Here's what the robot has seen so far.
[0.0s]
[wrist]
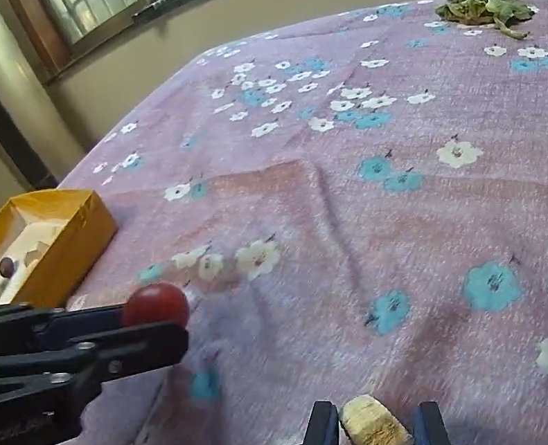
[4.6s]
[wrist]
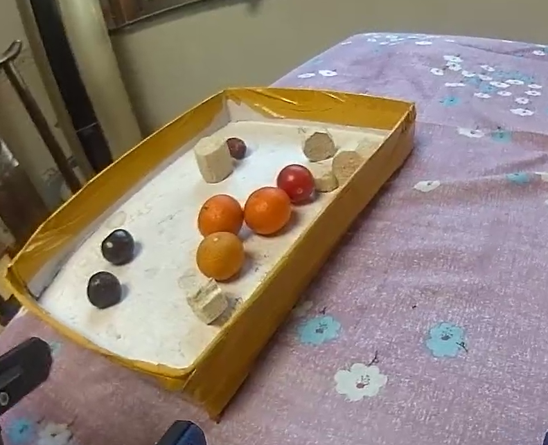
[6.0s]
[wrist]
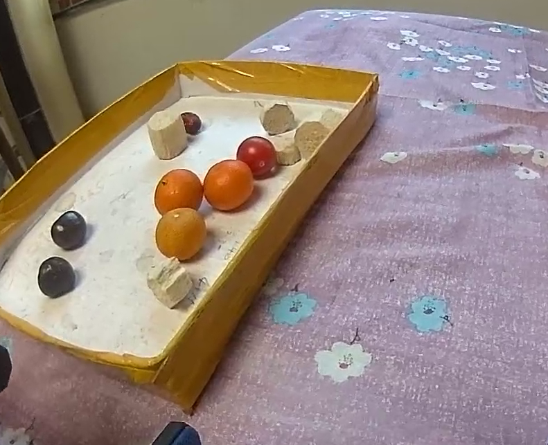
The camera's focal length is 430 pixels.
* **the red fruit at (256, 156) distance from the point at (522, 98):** 0.282 meters
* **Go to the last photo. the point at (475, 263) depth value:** 0.221 meters
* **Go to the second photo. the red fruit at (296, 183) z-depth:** 0.322 meters
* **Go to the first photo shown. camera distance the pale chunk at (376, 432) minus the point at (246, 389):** -0.071 meters
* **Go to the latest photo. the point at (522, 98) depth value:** 0.374 meters
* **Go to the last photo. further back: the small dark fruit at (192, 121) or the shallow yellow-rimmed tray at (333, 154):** the small dark fruit
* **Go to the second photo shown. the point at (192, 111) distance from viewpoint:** 0.452 meters
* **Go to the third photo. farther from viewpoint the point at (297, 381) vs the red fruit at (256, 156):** the red fruit at (256, 156)
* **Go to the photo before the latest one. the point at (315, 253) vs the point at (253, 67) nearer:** the point at (315, 253)
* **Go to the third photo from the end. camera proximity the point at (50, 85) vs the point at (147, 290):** the point at (147, 290)
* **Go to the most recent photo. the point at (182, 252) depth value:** 0.250 meters
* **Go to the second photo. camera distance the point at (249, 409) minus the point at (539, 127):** -0.166 meters
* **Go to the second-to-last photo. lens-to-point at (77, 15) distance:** 1.572 meters
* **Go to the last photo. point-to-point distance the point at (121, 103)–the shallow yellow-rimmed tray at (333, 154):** 0.231 meters
